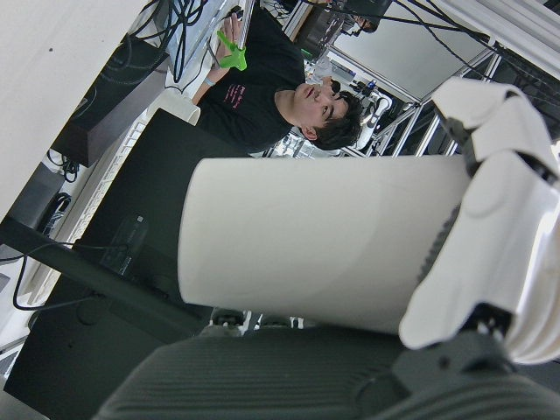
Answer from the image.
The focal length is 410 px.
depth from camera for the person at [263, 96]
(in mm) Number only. 1309
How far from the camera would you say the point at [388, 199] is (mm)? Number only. 113
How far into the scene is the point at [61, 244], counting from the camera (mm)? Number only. 566
